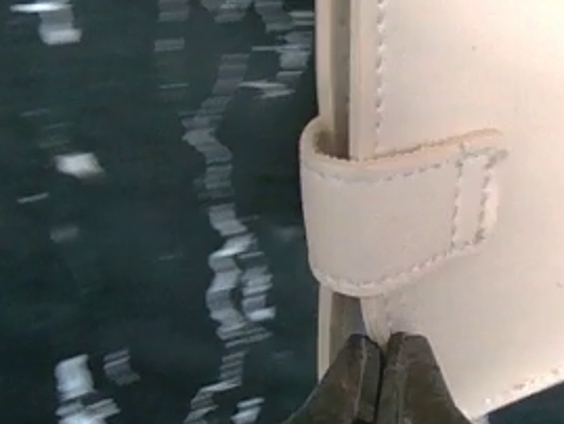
larger camera distance point (135, 68) or point (359, 156) = point (135, 68)
point (441, 57) depth from viewpoint (cm) = 13
lens-to-point (17, 374) distance (cm) = 24
estimated depth of point (487, 349) (cm) = 16
